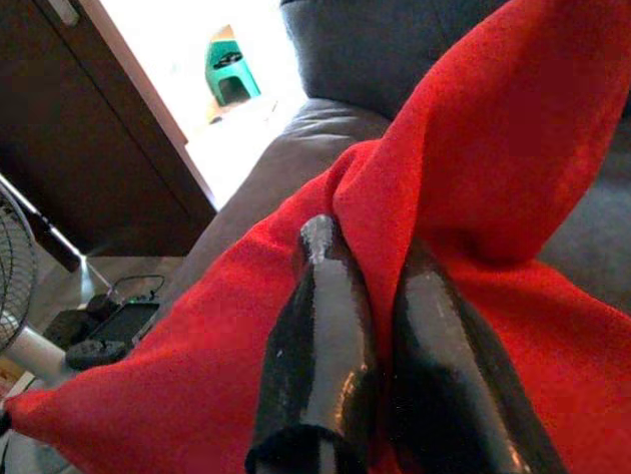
(1) Report the depth difference of point column 539, row 183 with respect to point column 432, row 84. Answer in centimeters. A rough figure will do.
Solution: 2
(2) What's the camera depth reading for point column 533, row 372, in centimeters? A rough figure will do.
Solution: 9
(3) Give the depth of point column 543, row 179 relative to the camera. Answer in centimeters. A rough figure will do.
Solution: 10
(4) 20 centimetres — is point column 502, row 230 closer than that to the camera?
Solution: yes
(5) From this vantage point, how far off is point column 200, row 262, in centimeters? A rough figure will do.
Solution: 52
(6) What's the camera's distance to point column 24, row 225, in centimeters? A rough figure will do.
Solution: 48
(7) Between point column 533, row 372 and point column 24, row 225, what's the distance, in centimeters? A rough figure will do.
Solution: 56
(8) Find the real distance, not the image one, between point column 432, row 84 and point column 502, row 230. Answer in centimeters. A rough figure will do.
Solution: 5
